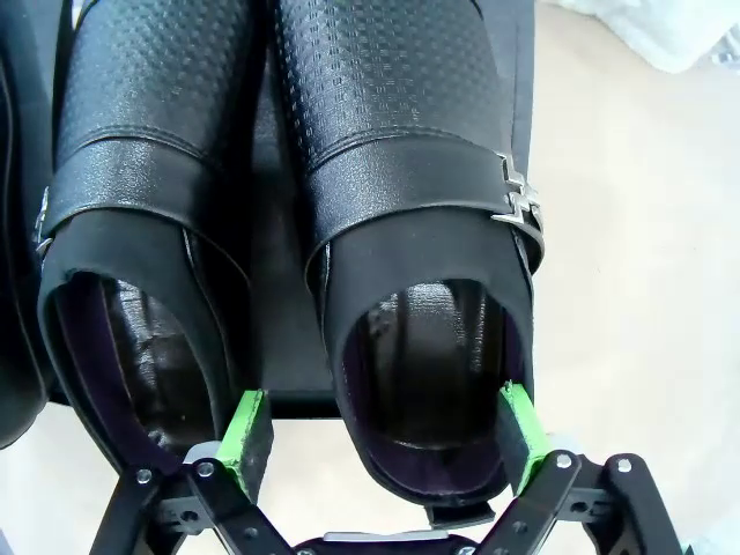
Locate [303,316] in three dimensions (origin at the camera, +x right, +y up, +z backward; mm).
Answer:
(-32, -17, -203)

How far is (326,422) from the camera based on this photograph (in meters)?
0.29

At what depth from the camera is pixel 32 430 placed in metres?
0.26

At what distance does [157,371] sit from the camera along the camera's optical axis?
0.506 feet

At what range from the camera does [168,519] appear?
3.37 inches

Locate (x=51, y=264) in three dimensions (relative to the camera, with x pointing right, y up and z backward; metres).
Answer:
(-0.088, 0.005, -0.092)

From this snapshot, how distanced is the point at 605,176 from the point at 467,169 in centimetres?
24.1

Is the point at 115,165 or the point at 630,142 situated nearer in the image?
the point at 115,165

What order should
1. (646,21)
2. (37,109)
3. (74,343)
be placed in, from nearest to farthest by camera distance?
(74,343) → (37,109) → (646,21)

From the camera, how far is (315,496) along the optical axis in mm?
291

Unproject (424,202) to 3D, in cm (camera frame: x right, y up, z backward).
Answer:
(1.5, 2.1, -10.7)

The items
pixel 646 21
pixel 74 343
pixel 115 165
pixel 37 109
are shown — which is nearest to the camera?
pixel 115 165

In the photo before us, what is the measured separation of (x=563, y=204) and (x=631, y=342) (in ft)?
0.45

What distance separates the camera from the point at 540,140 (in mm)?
279

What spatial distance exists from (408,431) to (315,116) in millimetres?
115

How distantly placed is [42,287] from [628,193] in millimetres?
373

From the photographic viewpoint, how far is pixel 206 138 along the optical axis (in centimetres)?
11.2

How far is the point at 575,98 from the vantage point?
0.913 ft

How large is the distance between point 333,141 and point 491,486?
128 millimetres

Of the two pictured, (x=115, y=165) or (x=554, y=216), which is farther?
(x=554, y=216)

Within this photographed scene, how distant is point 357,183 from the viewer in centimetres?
11.3

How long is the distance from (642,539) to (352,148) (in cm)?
12.6

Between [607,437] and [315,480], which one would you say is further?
[607,437]
